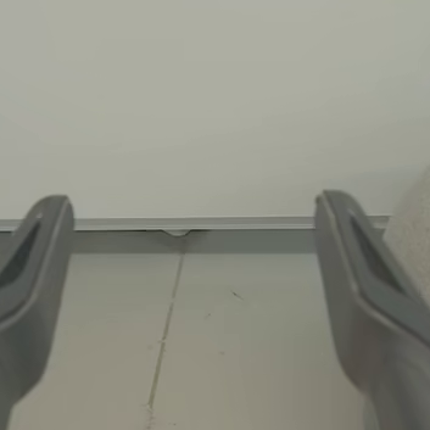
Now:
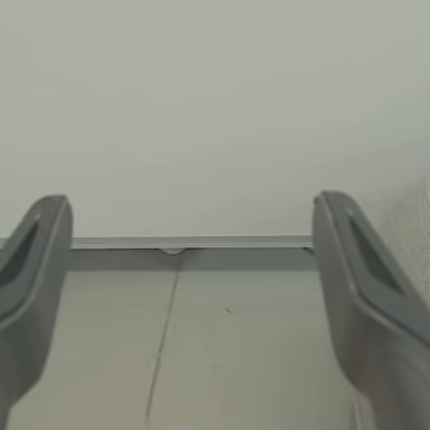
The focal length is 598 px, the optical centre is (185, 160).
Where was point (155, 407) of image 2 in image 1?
[158, 396]
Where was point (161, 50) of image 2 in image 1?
[164, 19]
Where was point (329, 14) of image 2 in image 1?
out of view
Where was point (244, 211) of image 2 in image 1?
[252, 191]
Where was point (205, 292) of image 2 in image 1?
[211, 276]
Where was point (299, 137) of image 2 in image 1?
[310, 112]
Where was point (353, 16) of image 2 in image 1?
out of view
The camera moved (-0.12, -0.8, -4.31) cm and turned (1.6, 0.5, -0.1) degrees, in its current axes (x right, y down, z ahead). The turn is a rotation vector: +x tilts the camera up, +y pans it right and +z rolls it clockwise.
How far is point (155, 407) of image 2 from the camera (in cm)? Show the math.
Same point in image 1: (158, 396)
Lens distortion: small
Corrected for the turn = (158, 396) rotated by (-1.6, -0.5, 0.1) degrees = (152, 416)
Parallax in y = 416 − 407 = 9 px, too small to triangulate
Depth ≈ 71.3 cm
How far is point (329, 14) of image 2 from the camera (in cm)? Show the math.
Same point in image 1: out of view, so can't triangulate
Depth ≈ 70.6 cm
